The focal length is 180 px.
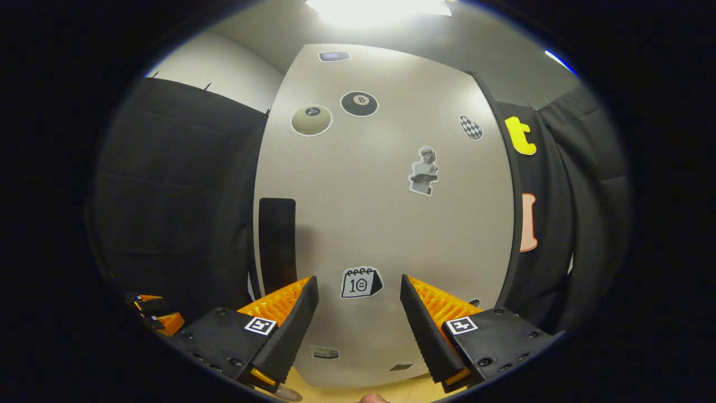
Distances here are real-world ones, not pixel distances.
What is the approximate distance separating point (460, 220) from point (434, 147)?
10.1 cm

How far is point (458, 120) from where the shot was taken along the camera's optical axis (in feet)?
0.656

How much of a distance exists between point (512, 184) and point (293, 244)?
32.1 cm

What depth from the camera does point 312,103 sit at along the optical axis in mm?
170

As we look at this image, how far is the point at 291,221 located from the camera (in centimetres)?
15.7

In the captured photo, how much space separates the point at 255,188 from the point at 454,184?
8.47 inches

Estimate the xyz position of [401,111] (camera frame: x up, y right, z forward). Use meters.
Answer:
(0.130, 0.051, 0.186)

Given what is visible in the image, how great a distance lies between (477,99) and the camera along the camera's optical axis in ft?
0.718

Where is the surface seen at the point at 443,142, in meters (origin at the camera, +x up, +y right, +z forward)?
(0.088, 0.104, 0.190)

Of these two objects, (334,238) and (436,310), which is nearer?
(436,310)

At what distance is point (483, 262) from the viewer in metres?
0.186

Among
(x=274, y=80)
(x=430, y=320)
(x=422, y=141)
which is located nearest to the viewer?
(x=430, y=320)

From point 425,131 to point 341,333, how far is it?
286 millimetres

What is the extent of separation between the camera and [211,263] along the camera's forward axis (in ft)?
0.494

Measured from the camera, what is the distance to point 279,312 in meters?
0.088

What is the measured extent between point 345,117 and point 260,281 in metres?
0.219

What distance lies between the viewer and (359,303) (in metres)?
0.160

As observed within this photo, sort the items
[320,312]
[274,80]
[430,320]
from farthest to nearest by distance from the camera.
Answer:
[274,80]
[320,312]
[430,320]

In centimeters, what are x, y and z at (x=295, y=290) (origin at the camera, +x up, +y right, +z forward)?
(-7.7, -5.1, 12.2)

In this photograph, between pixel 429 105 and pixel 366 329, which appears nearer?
pixel 366 329

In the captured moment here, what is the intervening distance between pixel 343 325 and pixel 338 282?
64 millimetres

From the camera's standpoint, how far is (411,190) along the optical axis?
7.00 inches
